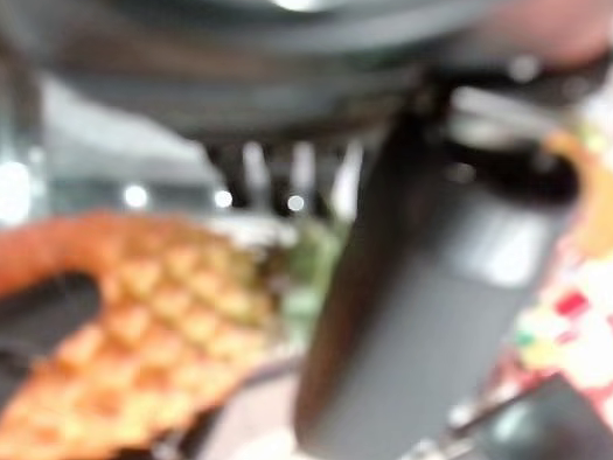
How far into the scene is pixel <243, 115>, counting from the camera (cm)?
Close to 6.3 cm.

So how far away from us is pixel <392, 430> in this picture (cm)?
7.3 cm from the camera.

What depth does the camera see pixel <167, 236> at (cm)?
Estimated at 14.2 cm.

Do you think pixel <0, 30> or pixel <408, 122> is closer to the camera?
That would be pixel <408, 122>.

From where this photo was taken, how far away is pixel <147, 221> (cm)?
I'd say 14.4 cm.

